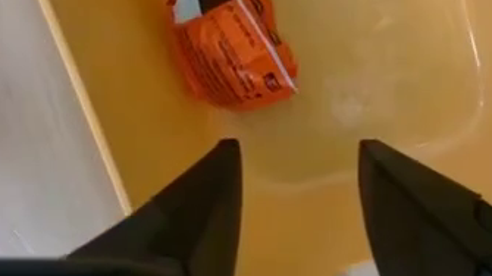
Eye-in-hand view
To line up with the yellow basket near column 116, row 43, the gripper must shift left.
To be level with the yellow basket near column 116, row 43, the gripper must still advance 1.9 inches.
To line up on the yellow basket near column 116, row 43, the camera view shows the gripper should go up.
